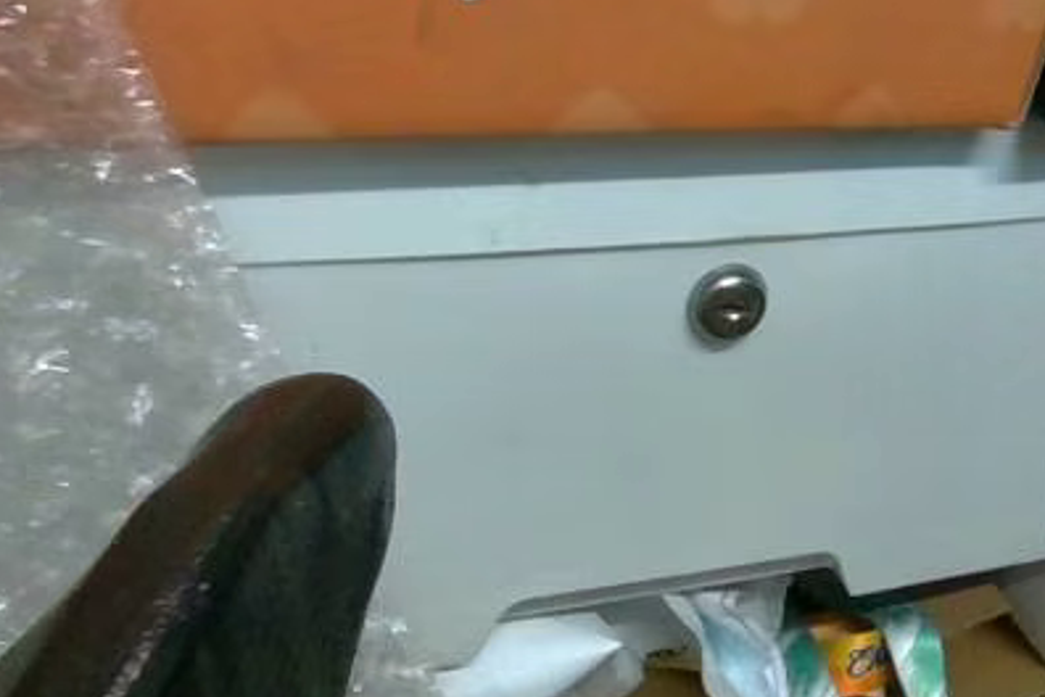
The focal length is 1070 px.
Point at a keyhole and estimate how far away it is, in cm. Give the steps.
Location: (732, 302)
Opposite edges: (689, 324), (764, 286)
Size in pixels = sqrt((764 - 689)**2 + (324 - 286)**2) = 84 px
True size ~ 2.3 cm
Depth = focal length * true size / size in pixels = 1070 * 2.3 / 84 = 29.3 cm
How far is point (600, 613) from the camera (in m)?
0.359
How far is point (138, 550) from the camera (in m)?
0.067
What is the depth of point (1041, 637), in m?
0.468
